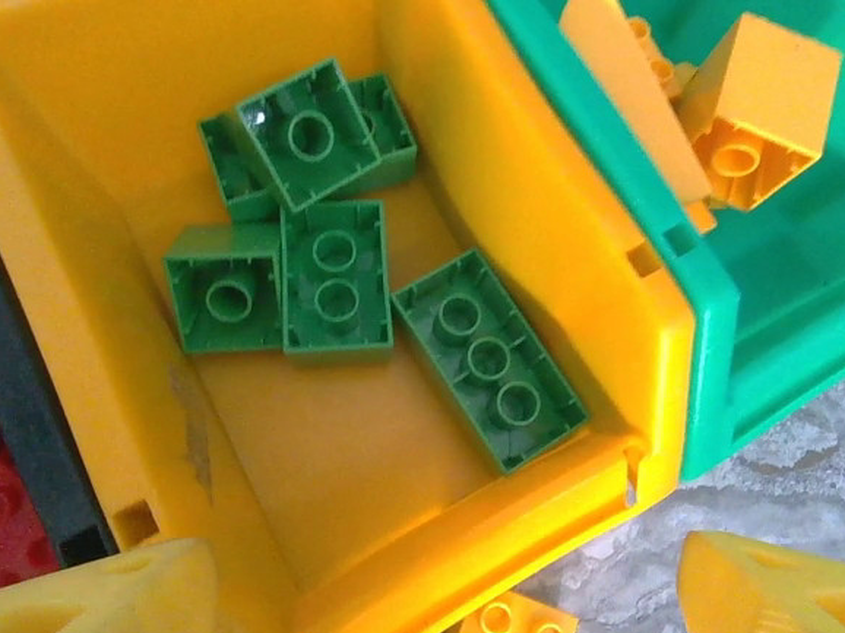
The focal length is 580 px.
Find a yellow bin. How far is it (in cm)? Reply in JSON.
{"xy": [353, 515], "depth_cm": 17.8}
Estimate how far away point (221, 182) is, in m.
0.176
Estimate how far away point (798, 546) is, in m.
0.196
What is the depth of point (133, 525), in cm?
10.3
